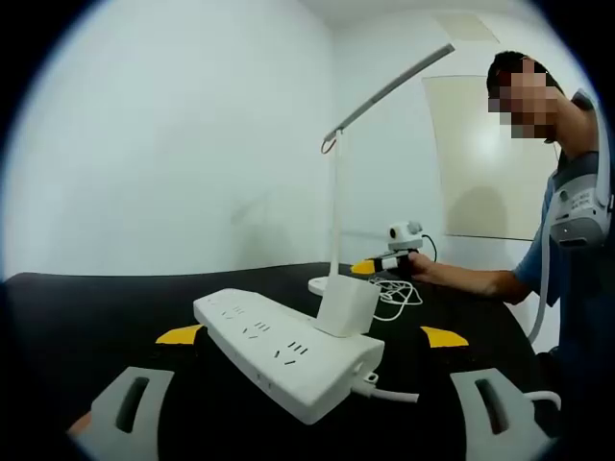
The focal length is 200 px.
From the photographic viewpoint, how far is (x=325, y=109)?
34.95 inches

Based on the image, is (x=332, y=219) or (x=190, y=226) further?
(x=332, y=219)

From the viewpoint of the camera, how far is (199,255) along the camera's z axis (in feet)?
1.627

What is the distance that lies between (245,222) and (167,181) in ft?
0.905

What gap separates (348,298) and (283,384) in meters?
0.086

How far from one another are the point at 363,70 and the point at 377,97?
0.765 metres

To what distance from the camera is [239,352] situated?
135 millimetres

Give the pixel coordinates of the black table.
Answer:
(86, 307)

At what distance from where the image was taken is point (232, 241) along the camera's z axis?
0.576 m

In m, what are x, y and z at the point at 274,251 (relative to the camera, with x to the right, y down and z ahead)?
(-0.135, 0.050, 0.712)

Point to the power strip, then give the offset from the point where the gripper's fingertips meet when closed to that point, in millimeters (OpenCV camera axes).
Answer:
(285, 358), offset (-16, 36, 1)

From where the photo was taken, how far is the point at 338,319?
0.158 meters

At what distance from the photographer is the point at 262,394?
117mm

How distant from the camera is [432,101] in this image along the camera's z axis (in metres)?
0.597

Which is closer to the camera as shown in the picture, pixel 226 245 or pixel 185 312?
pixel 185 312

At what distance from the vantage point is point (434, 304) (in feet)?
1.054

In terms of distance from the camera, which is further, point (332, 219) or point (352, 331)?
point (332, 219)

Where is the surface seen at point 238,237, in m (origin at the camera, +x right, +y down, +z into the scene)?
(-0.226, 0.002, 0.596)

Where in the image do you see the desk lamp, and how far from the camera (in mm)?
[335,207], 467 mm

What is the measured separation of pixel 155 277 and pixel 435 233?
2.909 ft
